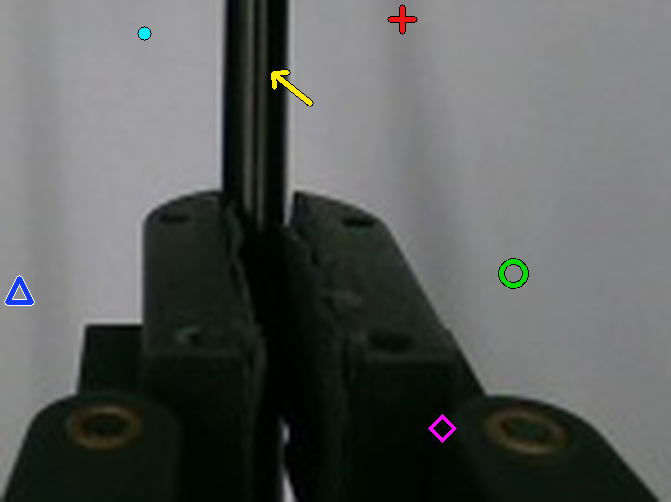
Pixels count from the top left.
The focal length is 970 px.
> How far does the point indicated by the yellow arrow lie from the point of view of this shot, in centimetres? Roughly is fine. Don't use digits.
Nine centimetres
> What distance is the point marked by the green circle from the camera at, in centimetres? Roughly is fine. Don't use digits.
Twenty-one centimetres
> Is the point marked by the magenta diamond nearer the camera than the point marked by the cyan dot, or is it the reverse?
The point marked by the magenta diamond
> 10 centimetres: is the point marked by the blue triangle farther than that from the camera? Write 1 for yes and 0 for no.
1
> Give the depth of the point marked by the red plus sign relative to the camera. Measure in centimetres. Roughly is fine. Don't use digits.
Twenty-one centimetres
